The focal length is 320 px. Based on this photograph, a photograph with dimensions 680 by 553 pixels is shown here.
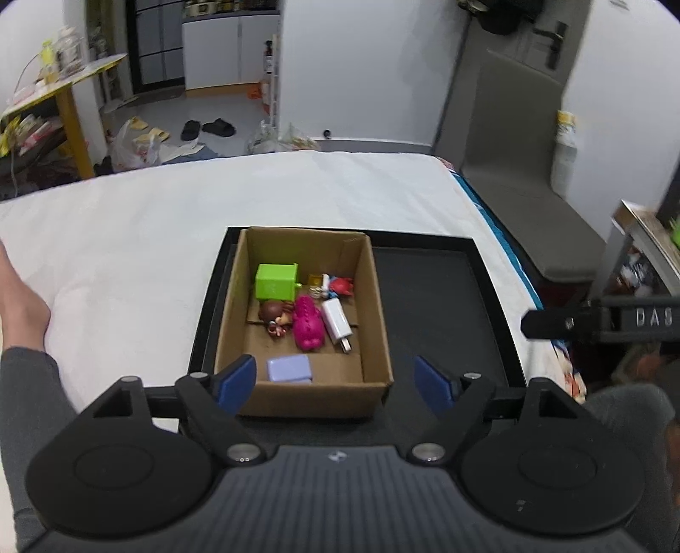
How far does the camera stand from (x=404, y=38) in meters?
1.184

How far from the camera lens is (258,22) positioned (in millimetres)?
1791

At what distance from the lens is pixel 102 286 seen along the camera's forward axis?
1.349 ft

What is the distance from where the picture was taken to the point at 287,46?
1.158 meters

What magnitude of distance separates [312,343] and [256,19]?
2635 mm

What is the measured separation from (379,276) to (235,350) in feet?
0.814

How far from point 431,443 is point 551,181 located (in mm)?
1181

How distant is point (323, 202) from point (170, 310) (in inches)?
13.40

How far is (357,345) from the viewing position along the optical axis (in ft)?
1.244

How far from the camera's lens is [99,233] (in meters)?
0.489

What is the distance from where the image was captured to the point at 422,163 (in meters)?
0.729

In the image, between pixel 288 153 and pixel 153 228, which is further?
pixel 288 153

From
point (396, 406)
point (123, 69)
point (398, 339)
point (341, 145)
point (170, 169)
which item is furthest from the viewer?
point (123, 69)

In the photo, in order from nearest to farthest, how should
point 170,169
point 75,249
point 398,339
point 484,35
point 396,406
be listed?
point 396,406
point 398,339
point 75,249
point 170,169
point 484,35

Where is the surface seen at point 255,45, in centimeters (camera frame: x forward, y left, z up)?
(195.0, 65.2, 192.2)

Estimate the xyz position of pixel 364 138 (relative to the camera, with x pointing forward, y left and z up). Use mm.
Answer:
(1630, -159, 820)

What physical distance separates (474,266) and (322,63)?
1.317 m

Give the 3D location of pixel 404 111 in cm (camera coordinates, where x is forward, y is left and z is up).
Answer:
(152.9, -37.3, 95.3)

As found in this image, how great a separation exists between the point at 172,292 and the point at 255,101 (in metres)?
2.231

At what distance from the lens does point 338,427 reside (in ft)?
1.063

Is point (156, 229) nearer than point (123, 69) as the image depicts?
Yes

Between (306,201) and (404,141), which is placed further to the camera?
(404,141)

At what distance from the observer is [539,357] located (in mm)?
390
